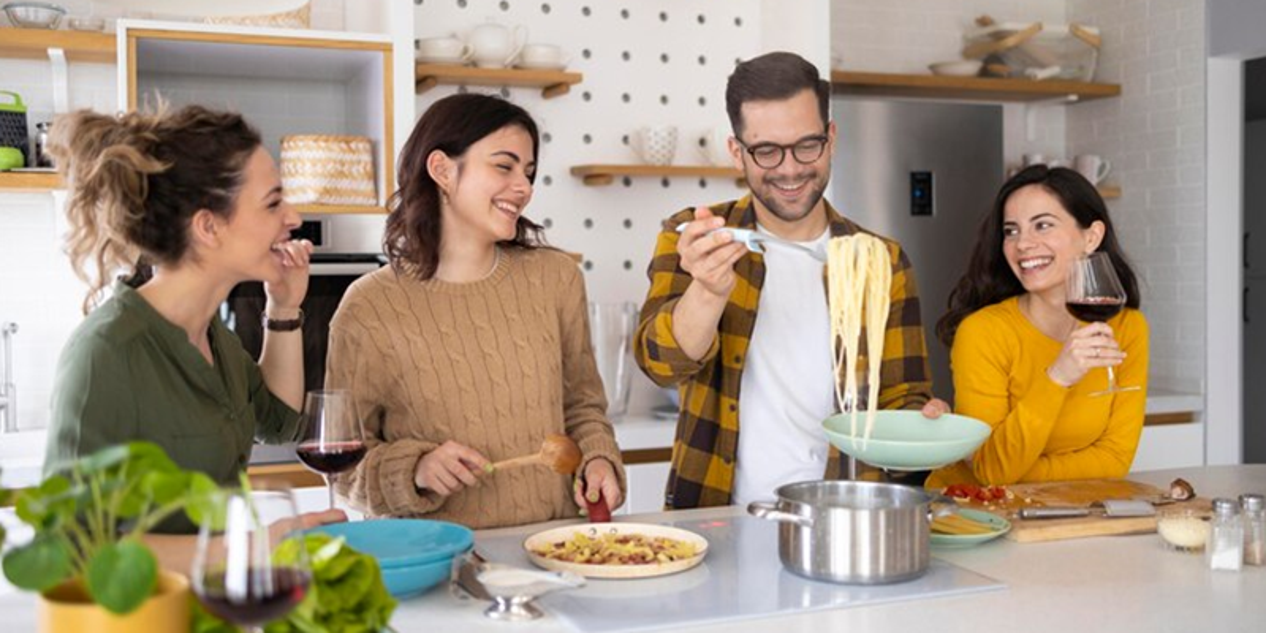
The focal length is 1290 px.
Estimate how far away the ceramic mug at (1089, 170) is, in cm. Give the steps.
Endpoints: (1076, 156), (1105, 179)
Real size ≈ 15.5 cm
Apparent size = √((1105 − 1076)² + (179 − 156)²) = 37 px
Depth = focal length × real size / apparent size = 1290 × 15.5 / 37 = 540.4 cm
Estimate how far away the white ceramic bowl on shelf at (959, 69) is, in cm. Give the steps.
Endpoints: (928, 68), (982, 68)
Real size ≈ 21.7 cm
Apparent size = 982 − 928 = 54 px
Depth = focal length × real size / apparent size = 1290 × 21.7 / 54 = 518.4 cm
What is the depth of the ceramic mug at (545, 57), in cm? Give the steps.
Endpoints: (517, 55), (567, 58)
Real size ≈ 15.9 cm
Apparent size = √((567 − 517)² + (58 − 55)²) = 50 px
Depth = focal length × real size / apparent size = 1290 × 15.9 / 50 = 410.2 cm
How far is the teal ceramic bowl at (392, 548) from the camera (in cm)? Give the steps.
Endpoints: (310, 532), (473, 532)
Real size ≈ 23.6 cm
Apparent size = 473 − 310 = 163 px
Depth = focal length × real size / apparent size = 1290 × 23.6 / 163 = 186.8 cm
